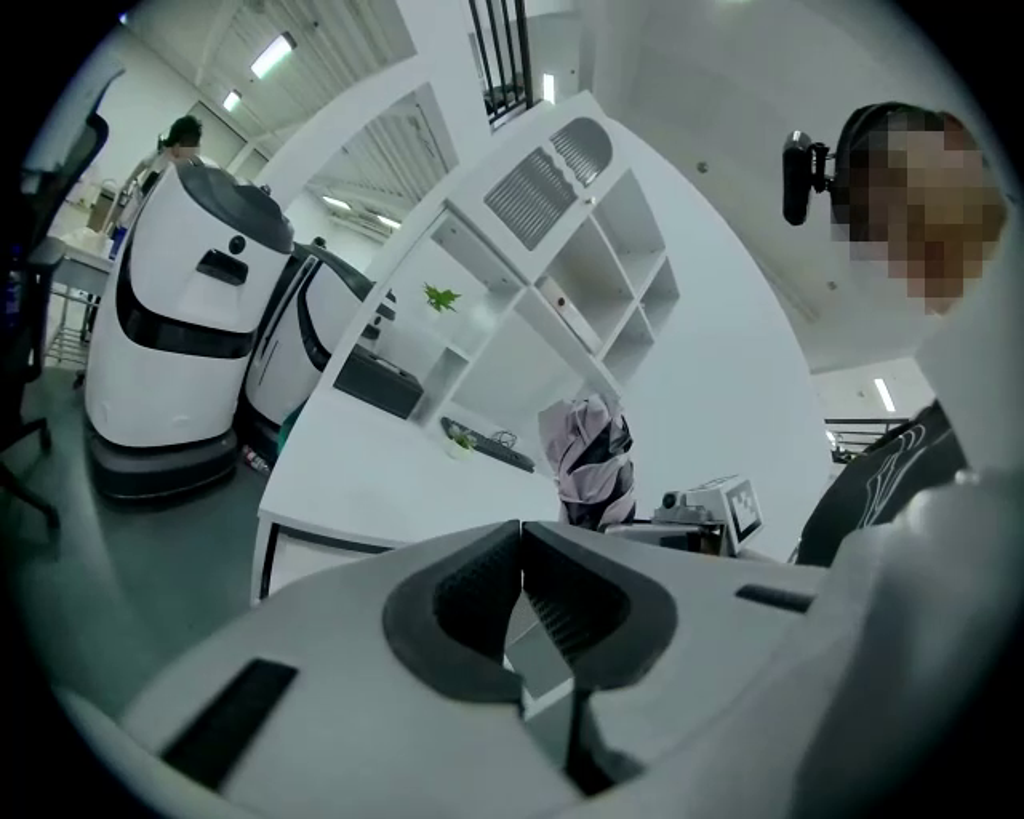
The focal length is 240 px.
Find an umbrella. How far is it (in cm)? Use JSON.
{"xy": [588, 463], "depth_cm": 18.4}
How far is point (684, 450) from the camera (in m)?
1.08
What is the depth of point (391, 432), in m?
0.51
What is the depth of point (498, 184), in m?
0.45
